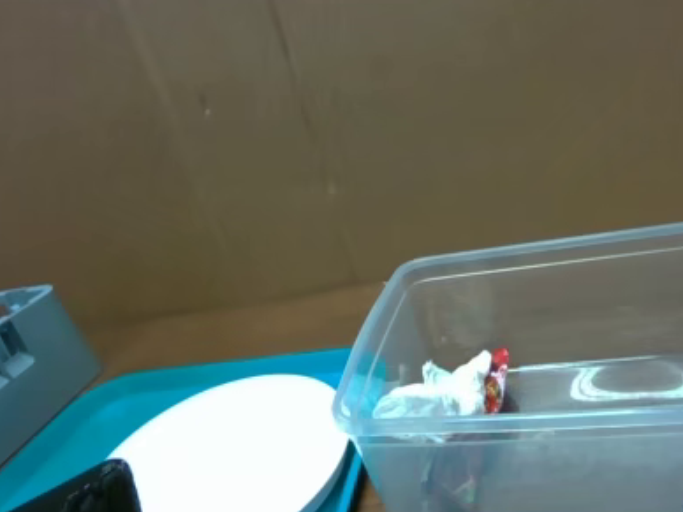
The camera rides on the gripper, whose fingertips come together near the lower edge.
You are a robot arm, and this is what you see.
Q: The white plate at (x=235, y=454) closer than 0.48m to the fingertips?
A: Yes
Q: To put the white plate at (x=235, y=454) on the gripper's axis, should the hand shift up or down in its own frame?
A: Down
